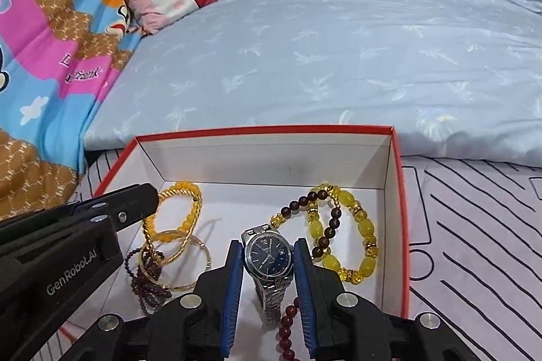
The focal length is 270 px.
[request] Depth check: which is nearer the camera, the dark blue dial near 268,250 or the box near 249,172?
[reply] the dark blue dial
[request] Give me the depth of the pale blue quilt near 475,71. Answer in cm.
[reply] Around 24.6 cm.
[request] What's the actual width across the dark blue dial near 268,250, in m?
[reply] About 0.018 m across.
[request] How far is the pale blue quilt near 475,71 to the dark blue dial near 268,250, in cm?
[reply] ~32.9 cm
